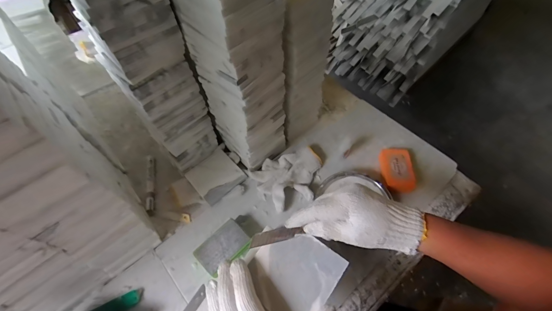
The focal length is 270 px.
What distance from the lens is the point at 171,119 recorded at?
0.499 meters

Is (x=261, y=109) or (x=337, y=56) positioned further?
(x=337, y=56)

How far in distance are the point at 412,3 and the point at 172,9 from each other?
4.972ft

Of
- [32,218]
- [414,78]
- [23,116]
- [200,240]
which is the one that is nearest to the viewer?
[23,116]

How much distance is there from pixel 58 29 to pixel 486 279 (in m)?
0.957

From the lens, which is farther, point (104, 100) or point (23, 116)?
point (104, 100)

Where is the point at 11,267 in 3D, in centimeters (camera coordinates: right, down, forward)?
(-34.6, 14.6, 37.0)

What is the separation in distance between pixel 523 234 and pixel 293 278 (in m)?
1.952

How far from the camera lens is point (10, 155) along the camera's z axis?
11.19 inches

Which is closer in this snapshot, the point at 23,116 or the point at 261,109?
the point at 23,116

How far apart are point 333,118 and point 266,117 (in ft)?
0.895

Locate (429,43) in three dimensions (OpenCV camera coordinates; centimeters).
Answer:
(87.7, -63.8, 152.3)

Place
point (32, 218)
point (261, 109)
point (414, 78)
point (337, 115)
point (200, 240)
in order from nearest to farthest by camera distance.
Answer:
point (32, 218) < point (261, 109) < point (200, 240) < point (337, 115) < point (414, 78)

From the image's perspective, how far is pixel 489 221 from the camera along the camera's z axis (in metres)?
1.658

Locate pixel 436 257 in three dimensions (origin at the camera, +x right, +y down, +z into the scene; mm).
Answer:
(191, 121, 317)

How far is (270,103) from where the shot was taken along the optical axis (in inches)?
19.24

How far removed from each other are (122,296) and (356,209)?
0.445m

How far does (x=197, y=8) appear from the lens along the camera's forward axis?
33.3 centimetres

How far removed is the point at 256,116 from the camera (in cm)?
47.5

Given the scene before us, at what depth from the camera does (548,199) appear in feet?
4.906

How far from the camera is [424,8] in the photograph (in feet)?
4.685

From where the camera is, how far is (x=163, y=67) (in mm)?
438
